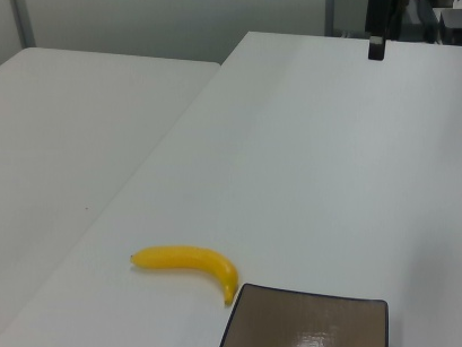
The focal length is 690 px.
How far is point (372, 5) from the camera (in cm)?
92.0
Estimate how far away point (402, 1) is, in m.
0.99
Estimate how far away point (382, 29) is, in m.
0.93
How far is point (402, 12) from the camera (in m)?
1.02
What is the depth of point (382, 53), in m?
0.97
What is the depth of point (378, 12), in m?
0.92
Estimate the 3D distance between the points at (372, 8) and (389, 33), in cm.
13.3
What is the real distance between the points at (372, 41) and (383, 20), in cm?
4.2
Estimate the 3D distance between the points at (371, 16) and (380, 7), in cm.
1.8
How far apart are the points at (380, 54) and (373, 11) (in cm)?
6.9
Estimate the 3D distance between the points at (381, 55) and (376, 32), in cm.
4.8
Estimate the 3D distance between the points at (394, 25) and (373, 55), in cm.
9.9
